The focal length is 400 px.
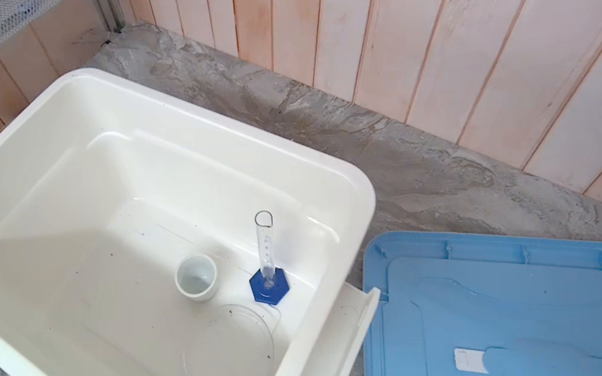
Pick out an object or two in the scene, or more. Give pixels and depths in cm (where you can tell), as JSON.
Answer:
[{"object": "blue-based cylinder", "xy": [266, 265], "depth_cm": 39.2}, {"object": "clear round dish", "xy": [228, 355]}, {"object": "blue lid", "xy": [569, 358], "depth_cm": 40.4}]

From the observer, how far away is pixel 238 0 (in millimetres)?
587

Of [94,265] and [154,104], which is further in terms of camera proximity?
[94,265]

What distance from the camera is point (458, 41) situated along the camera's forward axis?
1.551 ft

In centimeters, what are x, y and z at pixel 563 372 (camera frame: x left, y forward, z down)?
(-23.4, 39.6, 15.9)

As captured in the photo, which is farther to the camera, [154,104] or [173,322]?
[173,322]

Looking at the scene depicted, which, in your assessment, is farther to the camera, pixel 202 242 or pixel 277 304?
pixel 202 242

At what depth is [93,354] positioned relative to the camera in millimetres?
394

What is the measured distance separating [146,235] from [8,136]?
186mm

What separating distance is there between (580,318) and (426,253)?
14.5 cm

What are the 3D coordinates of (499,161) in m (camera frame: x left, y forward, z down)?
(-0.238, 0.540, -0.028)

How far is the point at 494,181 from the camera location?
0.523 metres

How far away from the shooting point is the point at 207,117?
13.65 inches

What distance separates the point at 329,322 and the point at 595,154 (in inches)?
14.65

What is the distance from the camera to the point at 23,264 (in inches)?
14.91

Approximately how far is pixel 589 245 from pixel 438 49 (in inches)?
9.82

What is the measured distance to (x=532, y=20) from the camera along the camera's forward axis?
42.8 centimetres

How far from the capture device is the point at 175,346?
40.1cm
